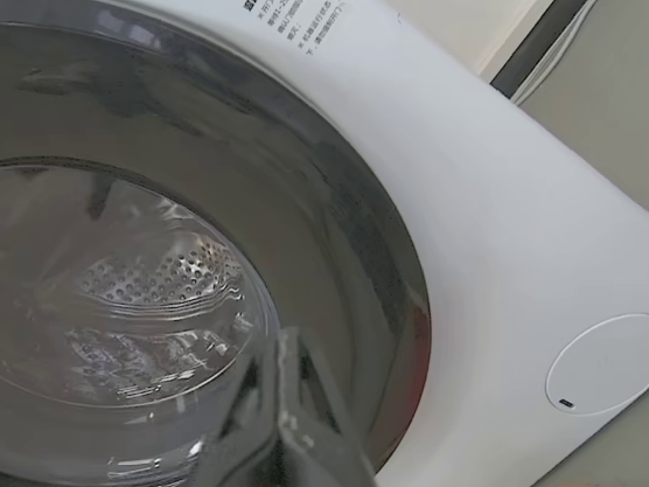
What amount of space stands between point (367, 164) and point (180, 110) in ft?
0.30

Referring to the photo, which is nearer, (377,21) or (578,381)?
(377,21)

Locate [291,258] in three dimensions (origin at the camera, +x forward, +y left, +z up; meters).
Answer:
(0.291, 0.017, -0.008)

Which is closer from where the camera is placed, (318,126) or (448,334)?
(318,126)

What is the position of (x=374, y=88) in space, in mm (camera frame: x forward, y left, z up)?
(282, -24, 75)

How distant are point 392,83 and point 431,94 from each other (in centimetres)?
2.1

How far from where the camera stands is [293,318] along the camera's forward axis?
315mm

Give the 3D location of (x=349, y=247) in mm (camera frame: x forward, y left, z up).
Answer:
(289, -13, -2)

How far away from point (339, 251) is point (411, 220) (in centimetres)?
5.3

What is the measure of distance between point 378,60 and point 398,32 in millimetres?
15

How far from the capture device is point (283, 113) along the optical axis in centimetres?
25.2

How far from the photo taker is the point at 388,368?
32.6cm

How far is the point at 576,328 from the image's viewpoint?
38.6 centimetres

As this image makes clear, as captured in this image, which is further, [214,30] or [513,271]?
[513,271]

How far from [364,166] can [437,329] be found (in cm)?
13.8

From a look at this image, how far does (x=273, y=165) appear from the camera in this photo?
0.26m

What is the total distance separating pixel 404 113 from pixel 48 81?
6.57 inches

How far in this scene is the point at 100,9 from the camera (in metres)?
0.22

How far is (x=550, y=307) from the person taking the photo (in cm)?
37.1

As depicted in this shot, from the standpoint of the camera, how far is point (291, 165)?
0.27 m

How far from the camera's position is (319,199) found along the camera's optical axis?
275 mm
